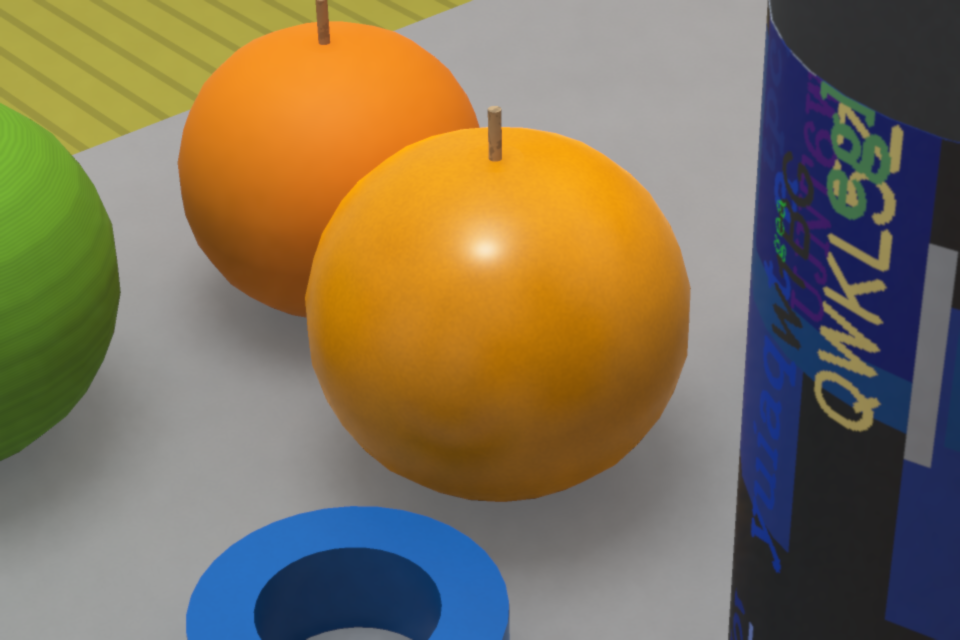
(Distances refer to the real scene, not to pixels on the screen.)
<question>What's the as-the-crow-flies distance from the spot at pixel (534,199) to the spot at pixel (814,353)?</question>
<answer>132 mm</answer>
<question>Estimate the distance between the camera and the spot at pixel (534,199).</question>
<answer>373 mm</answer>
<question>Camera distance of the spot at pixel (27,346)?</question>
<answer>384 mm</answer>
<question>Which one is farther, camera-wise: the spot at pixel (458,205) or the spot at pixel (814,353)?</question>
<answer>the spot at pixel (458,205)</answer>
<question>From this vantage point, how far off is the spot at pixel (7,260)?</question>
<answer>380 mm</answer>
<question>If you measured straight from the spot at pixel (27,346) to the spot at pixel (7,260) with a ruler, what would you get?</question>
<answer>17 mm</answer>
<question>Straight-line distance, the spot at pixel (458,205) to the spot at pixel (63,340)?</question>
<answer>81 mm</answer>
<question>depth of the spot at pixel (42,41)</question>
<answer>2055 mm</answer>
